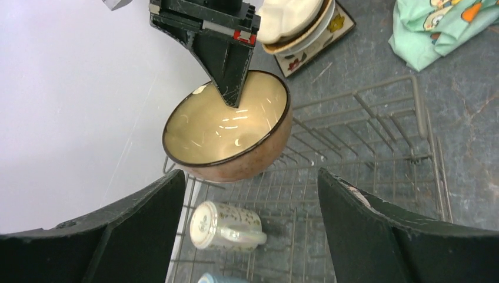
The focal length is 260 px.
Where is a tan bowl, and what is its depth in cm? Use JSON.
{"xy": [224, 141], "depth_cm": 29.5}
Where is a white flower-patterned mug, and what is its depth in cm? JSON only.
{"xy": [226, 225], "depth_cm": 45.8}
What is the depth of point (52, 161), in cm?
54.3
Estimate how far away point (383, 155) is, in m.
0.461
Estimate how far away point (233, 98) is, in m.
0.288
